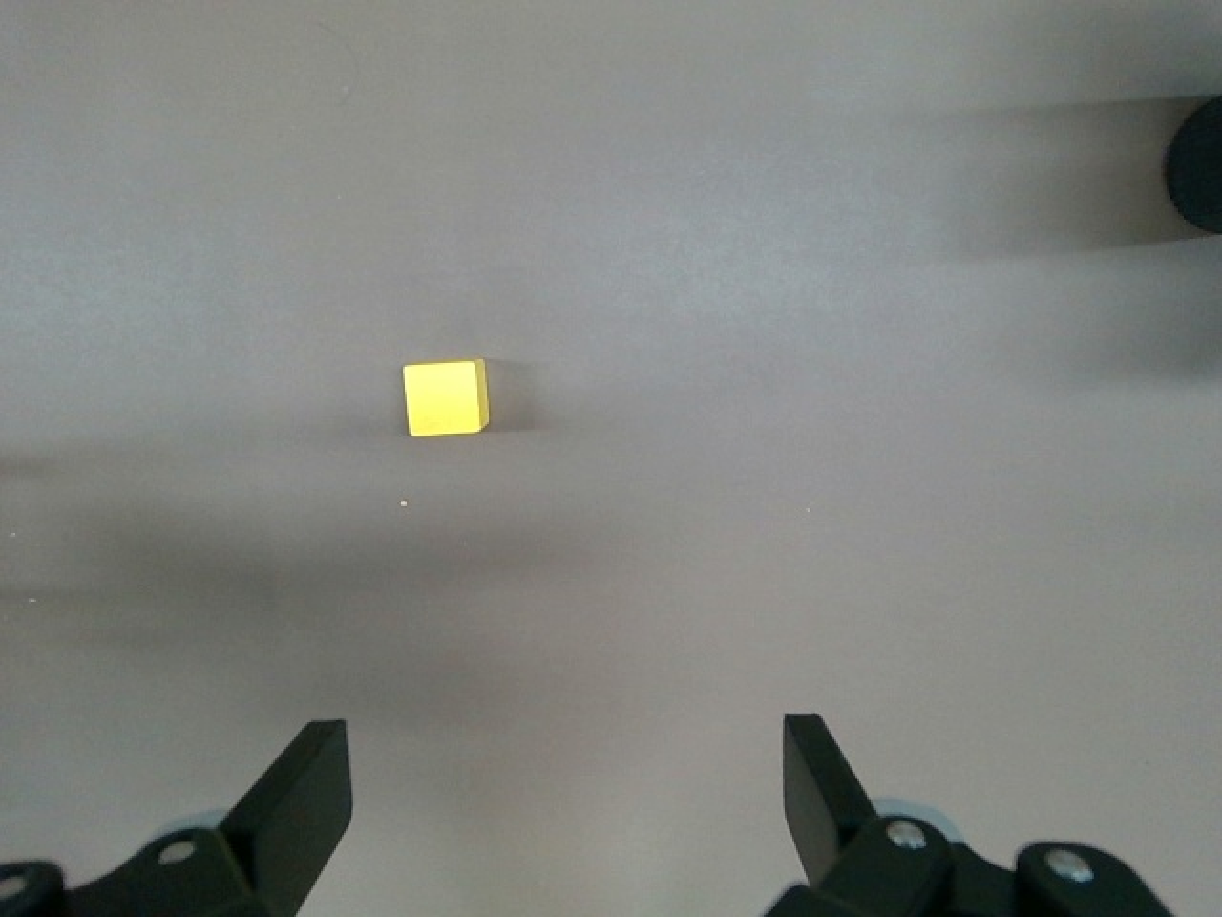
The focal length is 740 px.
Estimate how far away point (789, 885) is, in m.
0.627
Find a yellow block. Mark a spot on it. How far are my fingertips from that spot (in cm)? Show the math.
Where the fingertips would meet: pixel (567, 730), depth ≈ 16.4 cm
Yellow block: pixel (447, 392), depth ≈ 50.1 cm
Forward = object depth - fingertip depth = 50.1 - 16.4 = 33.7 cm
Right of the fingertips ≈ -10.3 cm
Down from the fingertips ≈ -10.6 cm
Total distance = sqrt(forward^2 + right^2 + down^2) = sqrt(33.7^2 + (-10.3)^2 + (-10.6)^2) = 36.8 cm
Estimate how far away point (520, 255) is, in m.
0.541
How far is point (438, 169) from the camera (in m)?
0.532
